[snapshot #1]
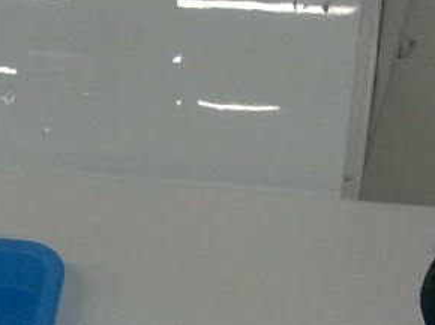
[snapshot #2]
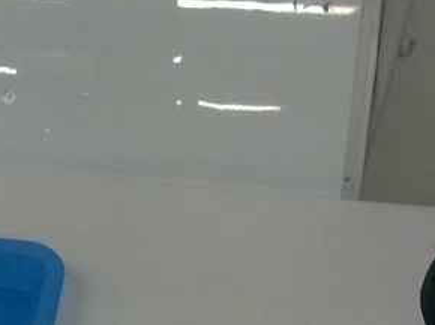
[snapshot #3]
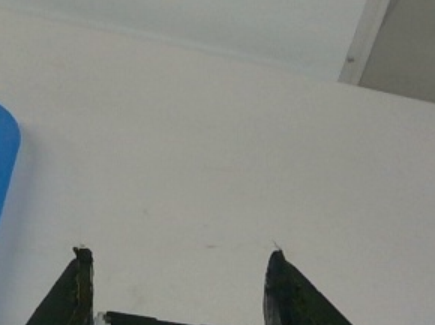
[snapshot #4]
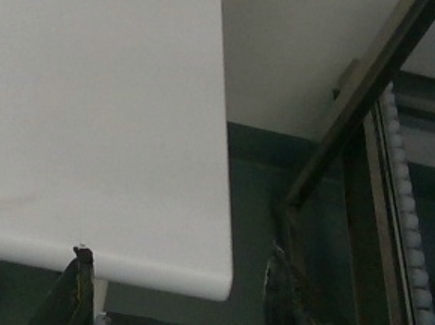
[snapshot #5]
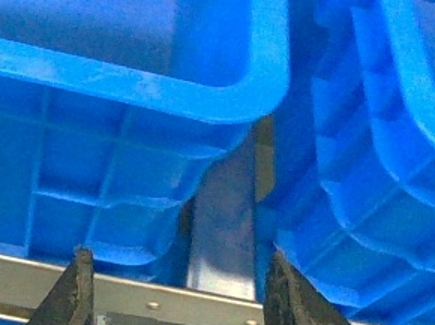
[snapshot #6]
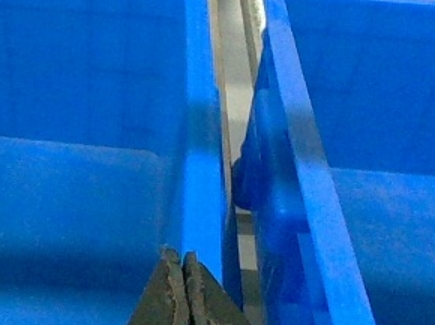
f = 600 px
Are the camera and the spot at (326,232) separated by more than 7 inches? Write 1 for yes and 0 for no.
1
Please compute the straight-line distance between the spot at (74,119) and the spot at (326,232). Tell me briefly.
About 11.2 inches apart.
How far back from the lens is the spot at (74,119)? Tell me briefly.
Around 19.0 inches.
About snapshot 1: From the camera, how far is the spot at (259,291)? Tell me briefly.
19.7 inches or so.
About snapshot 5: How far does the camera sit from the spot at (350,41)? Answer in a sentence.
The camera is 11.8 inches from the spot at (350,41).
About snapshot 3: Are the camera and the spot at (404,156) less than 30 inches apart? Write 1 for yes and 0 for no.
1
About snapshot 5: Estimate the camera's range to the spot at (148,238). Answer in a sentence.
I'd estimate 11.4 inches.
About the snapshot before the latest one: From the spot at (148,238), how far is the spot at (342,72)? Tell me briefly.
4.9 inches
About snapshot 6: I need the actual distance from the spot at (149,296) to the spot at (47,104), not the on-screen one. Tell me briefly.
Somewhere around 16.2 inches.
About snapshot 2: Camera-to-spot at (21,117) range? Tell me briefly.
Looks like 24.0 inches.
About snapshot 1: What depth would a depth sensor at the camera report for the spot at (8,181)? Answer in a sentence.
I'd say 22.8 inches.
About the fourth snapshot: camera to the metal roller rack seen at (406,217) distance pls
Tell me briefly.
44.4 inches or so.
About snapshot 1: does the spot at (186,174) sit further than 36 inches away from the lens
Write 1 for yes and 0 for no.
0
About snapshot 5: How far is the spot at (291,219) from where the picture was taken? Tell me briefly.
Estimated at 13.1 inches.
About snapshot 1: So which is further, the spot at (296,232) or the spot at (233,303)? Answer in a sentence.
The spot at (296,232), it's more distant.
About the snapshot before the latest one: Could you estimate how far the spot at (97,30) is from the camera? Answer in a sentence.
It's about 16.7 inches away.
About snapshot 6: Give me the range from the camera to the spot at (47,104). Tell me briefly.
Looks like 18.6 inches.
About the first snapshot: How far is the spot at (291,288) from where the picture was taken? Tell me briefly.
About 20.0 inches from the camera.
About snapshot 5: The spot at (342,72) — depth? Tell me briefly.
Roughly 12.0 inches.
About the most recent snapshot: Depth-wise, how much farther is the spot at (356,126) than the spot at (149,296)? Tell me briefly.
16.5 inches more distance.
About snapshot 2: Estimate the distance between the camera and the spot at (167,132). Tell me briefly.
Close to 24.7 inches.
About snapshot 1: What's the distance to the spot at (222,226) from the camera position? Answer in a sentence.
That's 22.2 inches.
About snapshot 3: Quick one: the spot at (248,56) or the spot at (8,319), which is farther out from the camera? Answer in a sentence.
It's the spot at (248,56).
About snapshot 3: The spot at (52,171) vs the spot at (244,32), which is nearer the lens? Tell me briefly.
Looks like the spot at (52,171).
